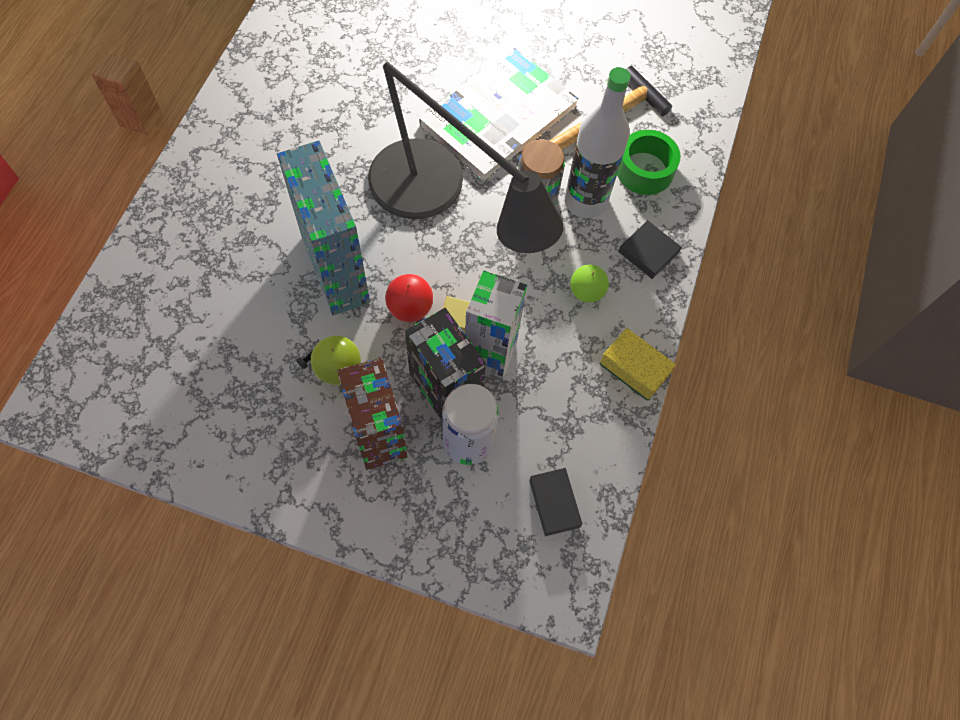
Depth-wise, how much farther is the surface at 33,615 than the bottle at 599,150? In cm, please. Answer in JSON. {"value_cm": 61}
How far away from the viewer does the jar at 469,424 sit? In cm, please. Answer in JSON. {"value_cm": 110}
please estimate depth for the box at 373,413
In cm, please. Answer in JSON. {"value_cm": 110}
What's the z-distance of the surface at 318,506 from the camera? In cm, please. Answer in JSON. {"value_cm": 120}
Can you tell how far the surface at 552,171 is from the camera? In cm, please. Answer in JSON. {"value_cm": 131}
